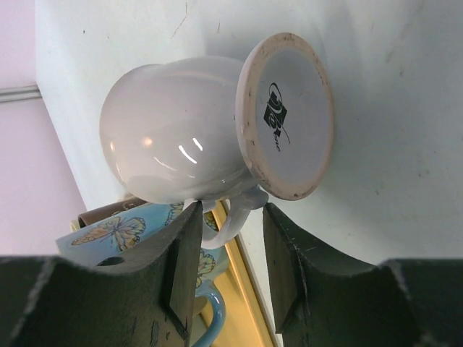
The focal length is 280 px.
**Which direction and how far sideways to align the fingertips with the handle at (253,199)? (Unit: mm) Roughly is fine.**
Right 11 millimetres

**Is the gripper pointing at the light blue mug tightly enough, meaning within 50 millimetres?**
No

